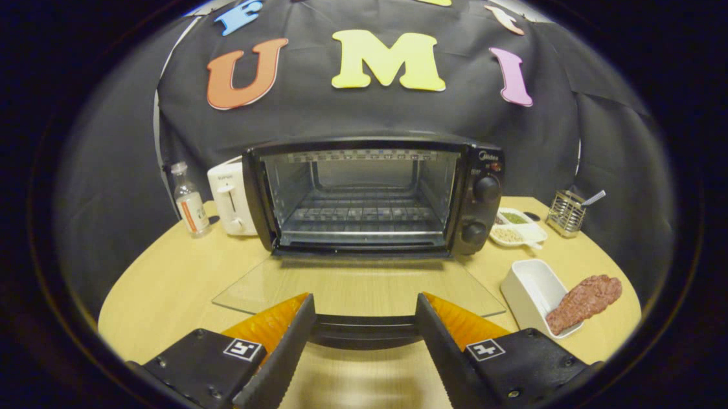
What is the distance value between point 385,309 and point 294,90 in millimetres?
675

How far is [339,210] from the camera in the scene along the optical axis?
0.383 metres

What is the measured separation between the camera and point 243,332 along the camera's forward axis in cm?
7.5

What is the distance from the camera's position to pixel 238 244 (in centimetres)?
35.2

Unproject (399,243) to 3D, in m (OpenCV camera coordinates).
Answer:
(0.051, 0.065, 0.297)

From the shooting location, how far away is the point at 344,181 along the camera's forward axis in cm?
48.0

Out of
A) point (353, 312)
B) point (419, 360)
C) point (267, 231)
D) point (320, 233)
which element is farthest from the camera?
point (320, 233)

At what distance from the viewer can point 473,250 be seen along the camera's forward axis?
0.276 m

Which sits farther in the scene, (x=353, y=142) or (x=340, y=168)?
(x=340, y=168)

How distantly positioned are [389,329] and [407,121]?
1.999 feet

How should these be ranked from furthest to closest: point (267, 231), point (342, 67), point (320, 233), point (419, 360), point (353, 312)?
1. point (342, 67)
2. point (320, 233)
3. point (267, 231)
4. point (353, 312)
5. point (419, 360)

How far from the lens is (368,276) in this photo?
281 mm

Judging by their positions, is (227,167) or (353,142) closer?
(353,142)

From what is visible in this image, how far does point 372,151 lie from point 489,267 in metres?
0.270

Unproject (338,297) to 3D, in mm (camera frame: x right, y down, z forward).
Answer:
(-33, 135, 240)

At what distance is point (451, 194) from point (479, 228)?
68mm

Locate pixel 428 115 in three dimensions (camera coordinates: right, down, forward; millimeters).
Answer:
(196, -319, 569)

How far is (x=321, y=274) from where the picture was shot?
28.3cm

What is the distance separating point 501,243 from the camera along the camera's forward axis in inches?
12.65

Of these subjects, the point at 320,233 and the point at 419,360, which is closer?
the point at 419,360

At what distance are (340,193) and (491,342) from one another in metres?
0.428

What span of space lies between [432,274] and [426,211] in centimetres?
13.7

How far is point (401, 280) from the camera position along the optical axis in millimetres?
270
